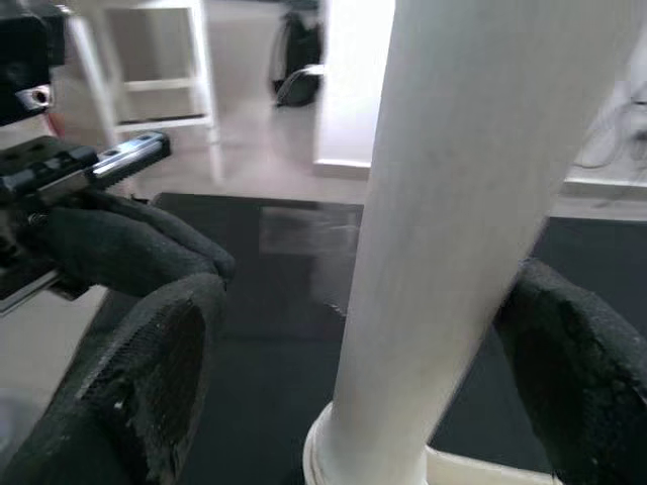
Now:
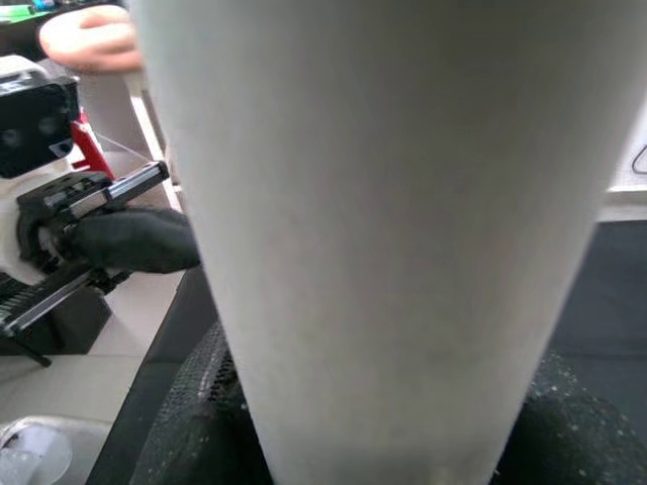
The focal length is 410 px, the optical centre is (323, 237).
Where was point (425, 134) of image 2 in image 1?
out of view
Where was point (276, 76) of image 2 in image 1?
out of view
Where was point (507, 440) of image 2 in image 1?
out of view
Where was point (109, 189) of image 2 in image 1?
[94, 167]
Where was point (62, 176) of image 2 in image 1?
[32, 140]
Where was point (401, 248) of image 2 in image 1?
out of view
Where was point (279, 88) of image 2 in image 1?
out of view
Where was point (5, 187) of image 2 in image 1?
out of view
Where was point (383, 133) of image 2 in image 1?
out of view
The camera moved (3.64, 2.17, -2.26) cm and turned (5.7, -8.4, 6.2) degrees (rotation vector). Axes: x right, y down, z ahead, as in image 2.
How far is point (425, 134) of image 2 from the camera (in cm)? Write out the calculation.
Match in image 1: out of view, so can't triangulate
Depth ≈ 4.3 cm
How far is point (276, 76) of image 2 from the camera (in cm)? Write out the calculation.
Match in image 1: out of view, so can't triangulate
Depth ≈ 4.2 cm
